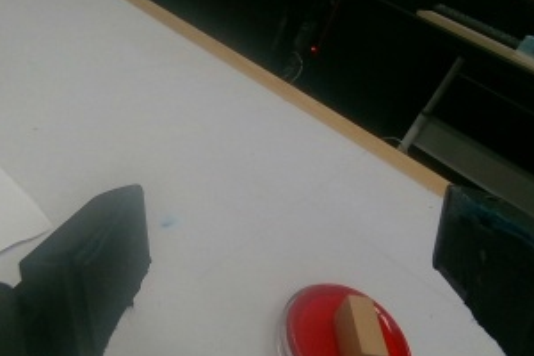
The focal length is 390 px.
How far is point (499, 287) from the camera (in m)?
0.076
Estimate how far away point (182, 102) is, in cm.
39.6
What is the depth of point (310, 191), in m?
0.347
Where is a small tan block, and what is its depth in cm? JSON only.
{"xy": [362, 347], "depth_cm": 18.6}
